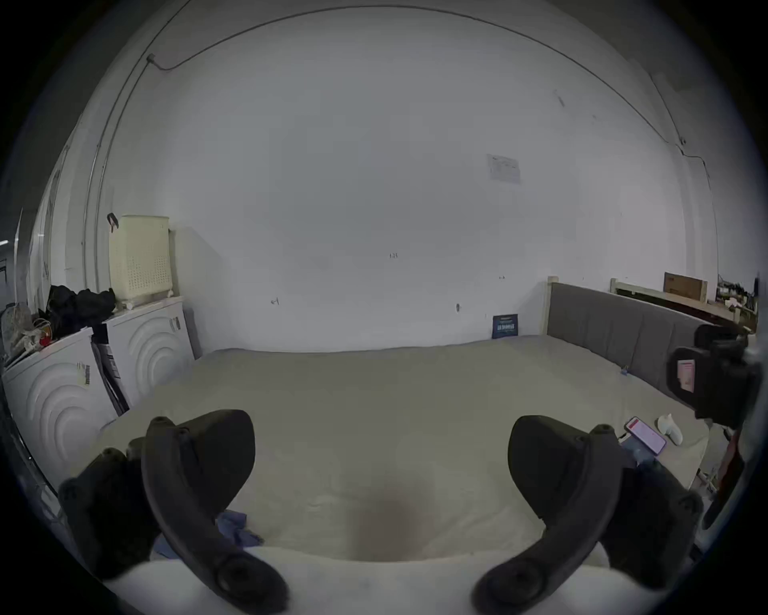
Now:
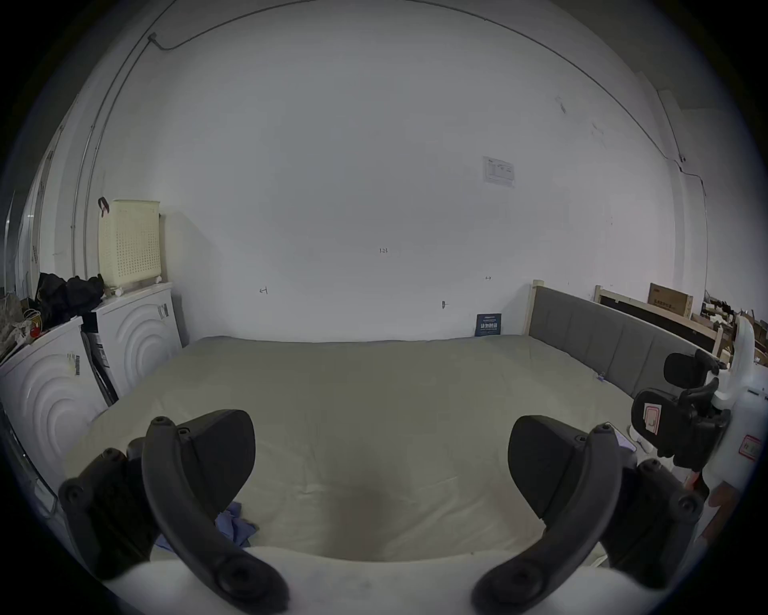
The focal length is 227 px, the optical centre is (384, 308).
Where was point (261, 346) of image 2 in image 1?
[273, 356]
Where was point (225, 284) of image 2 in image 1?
[236, 296]
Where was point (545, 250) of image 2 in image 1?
[557, 245]
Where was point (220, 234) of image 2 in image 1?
[229, 247]
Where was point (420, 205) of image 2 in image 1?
[427, 207]
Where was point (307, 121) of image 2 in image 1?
[309, 131]
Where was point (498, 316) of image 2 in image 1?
[515, 317]
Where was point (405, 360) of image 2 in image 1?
[420, 365]
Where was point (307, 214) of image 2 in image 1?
[314, 223]
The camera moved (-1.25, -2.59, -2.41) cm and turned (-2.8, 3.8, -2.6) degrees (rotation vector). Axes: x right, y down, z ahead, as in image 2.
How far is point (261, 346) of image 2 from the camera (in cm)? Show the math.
Match in image 1: (273, 356)
Lens distortion: too large to triangulate
Estimated depth ≈ 103.3 cm
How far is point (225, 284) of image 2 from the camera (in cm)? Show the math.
Match in image 1: (236, 296)
Lens distortion: too large to triangulate
Estimated depth ≈ 106.8 cm
